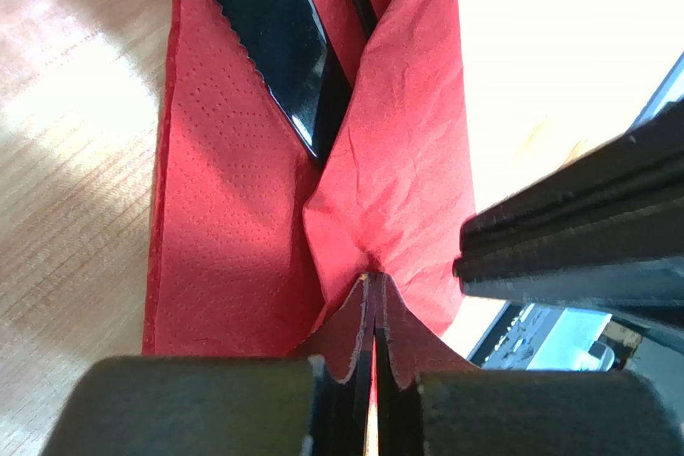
Report fingertip-to-napkin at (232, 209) range. (Unit: m)
0.065

Does the extended centerline of the gripper come within 0.04m of the knife blade? (Y/N)
N.

If the hand keeps moving straight where it points, how far until the fingertips are level with the knife blade (m)?
0.006

